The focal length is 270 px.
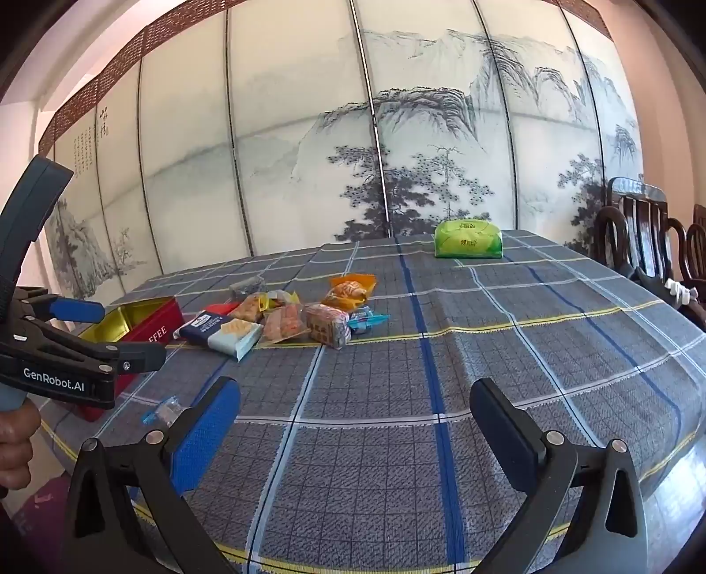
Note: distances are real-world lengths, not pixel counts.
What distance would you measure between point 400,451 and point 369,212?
0.792m

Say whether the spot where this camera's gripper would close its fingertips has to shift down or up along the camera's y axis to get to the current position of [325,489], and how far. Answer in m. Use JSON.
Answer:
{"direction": "down", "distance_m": 0.072}

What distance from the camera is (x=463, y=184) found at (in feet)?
2.632

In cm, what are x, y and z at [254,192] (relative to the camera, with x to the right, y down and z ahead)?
(-34.6, -37.1, 84.9)

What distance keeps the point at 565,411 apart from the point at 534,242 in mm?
540

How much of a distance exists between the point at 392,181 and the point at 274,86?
0.539 meters

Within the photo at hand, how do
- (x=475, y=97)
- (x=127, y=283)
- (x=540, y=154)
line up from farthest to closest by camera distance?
(x=127, y=283), (x=540, y=154), (x=475, y=97)

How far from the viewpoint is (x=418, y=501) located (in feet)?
0.368

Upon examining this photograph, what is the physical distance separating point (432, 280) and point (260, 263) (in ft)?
1.521

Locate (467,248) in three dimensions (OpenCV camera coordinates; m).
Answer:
(0.213, -0.095, 0.472)

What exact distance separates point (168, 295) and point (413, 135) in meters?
0.841

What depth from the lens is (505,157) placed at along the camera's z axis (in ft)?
2.489

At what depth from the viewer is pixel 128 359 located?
0.352ft

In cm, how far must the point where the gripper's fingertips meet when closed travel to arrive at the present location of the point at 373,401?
7.6

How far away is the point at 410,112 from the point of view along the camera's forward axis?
0.704 m

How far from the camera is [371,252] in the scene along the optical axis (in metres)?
0.614

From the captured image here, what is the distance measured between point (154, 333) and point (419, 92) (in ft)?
3.105

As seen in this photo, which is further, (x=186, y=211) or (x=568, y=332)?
(x=186, y=211)

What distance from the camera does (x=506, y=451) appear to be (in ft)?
0.218

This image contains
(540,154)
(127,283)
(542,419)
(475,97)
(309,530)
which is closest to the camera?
(309,530)

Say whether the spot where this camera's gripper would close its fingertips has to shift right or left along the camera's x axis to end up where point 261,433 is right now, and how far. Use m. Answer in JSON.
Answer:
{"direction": "left", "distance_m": 0.068}

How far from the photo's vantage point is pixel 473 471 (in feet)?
0.397

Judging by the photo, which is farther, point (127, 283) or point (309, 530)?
point (127, 283)

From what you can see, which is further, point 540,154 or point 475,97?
point 540,154

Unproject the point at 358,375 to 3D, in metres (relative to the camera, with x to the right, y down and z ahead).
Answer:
(0.003, 0.064, 0.224)

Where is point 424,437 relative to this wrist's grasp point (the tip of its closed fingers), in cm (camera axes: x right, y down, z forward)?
(4.4, 5.2, 2.4)

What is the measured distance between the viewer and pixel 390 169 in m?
0.783
